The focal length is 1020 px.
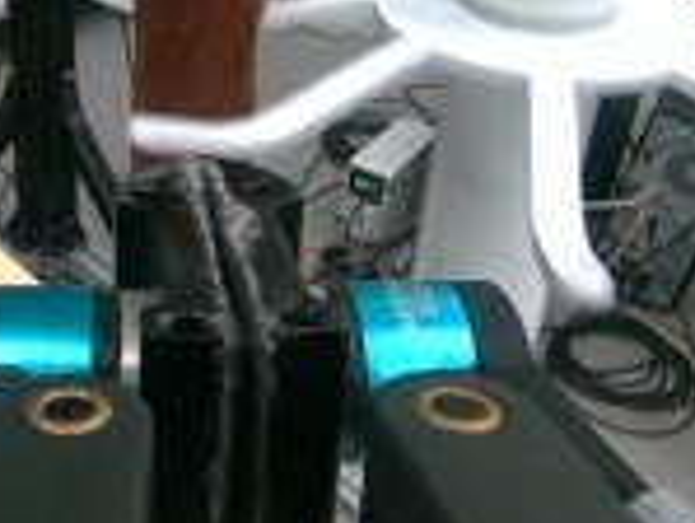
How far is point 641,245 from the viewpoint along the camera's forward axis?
1.76 metres

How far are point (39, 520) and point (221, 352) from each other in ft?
0.09

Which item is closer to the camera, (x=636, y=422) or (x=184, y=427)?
(x=184, y=427)

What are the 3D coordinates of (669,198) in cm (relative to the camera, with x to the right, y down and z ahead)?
(47.7, -10.1, 172.3)

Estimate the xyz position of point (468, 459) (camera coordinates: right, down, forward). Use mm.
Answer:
(7, 13, 70)

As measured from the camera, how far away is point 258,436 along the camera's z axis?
0.08 m

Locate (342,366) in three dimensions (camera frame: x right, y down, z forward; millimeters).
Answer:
(-1, 8, 85)

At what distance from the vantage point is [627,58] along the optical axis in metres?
0.13

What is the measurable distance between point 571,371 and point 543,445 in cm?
165.7

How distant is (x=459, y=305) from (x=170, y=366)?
0.087ft

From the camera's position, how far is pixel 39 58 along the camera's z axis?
57.74 inches

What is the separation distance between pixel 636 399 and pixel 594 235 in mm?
267

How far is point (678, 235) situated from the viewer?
1.74m

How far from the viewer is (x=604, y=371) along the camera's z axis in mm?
1705

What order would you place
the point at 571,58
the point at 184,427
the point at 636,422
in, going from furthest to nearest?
the point at 636,422 → the point at 571,58 → the point at 184,427

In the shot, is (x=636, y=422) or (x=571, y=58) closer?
(x=571, y=58)

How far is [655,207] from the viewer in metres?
1.74

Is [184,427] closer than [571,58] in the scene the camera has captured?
Yes

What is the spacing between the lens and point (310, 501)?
3.42 inches

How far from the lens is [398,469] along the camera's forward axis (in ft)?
0.23

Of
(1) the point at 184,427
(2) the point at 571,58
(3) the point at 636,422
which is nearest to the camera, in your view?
(1) the point at 184,427
